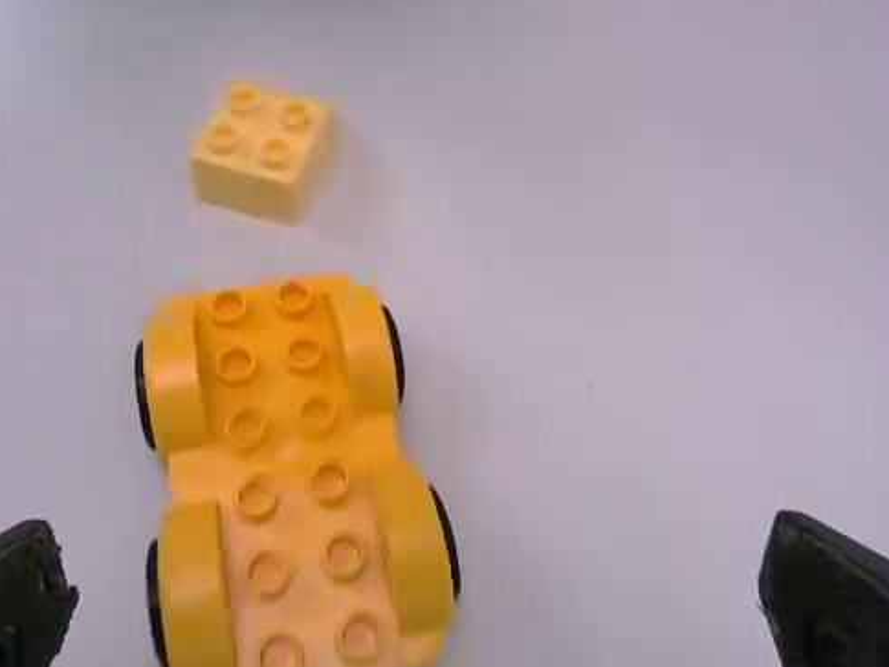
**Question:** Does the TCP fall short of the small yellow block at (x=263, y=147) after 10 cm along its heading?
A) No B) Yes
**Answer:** B

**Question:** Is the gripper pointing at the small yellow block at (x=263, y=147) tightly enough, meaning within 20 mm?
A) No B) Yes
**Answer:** A

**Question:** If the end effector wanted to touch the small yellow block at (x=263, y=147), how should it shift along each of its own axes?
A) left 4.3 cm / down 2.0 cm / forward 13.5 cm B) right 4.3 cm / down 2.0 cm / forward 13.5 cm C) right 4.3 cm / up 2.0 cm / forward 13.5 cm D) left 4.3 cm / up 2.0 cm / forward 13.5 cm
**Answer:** D

